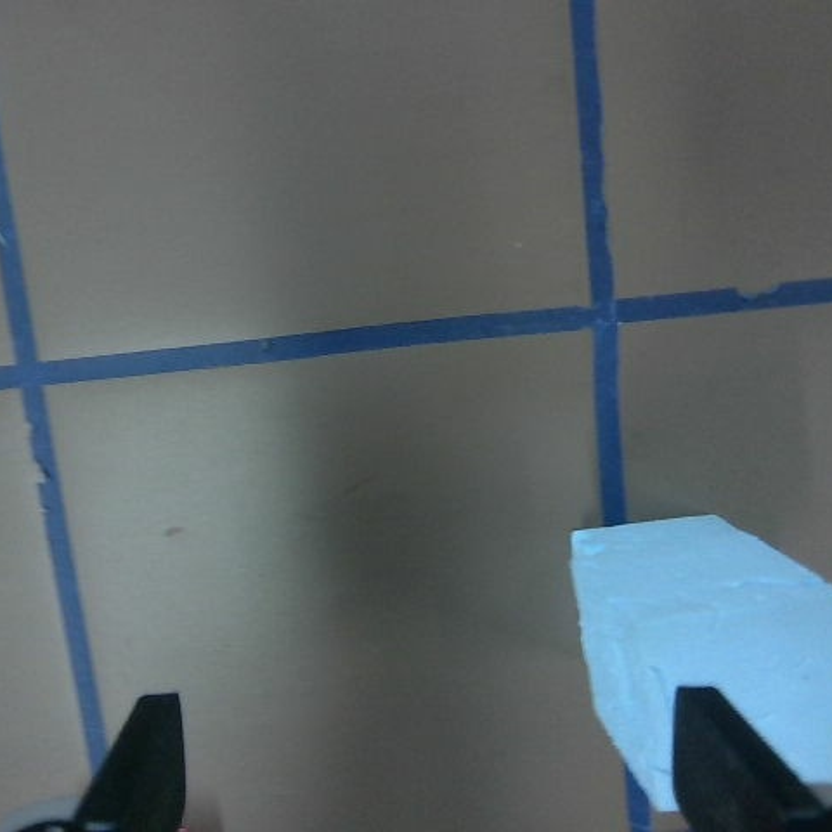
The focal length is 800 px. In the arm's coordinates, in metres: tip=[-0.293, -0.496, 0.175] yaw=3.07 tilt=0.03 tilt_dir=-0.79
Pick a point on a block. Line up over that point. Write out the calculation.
Block: pixel (689, 602)
Spot straight below the gripper: (401, 512)
Error right in the picture: about 0.086 m
Error up in the picture: about -0.009 m
Picture right, in the arm's axes = (cos(yaw), sin(yaw)) = (cos(3.07), sin(3.07)) = (-0.997, 0.072)
Picture up, in the arm's axes = (-sin(yaw), cos(yaw)) = (-0.072, -0.997)
Move = error right * picture right + error up * picture up = 0.086 * (-0.997, 0.072) + (-0.009) * (-0.072, -0.997) = (-0.085, 0.015) m
New position = tip + move = (-0.293, -0.496) + (-0.085, 0.015) = (-0.378, -0.481) m
Length of the move = sqrt((-0.085)^2 + 0.015^2) = 0.086 m
Lined up to begin with (within 0.02 m)? 0.086 >= 0.02, so no
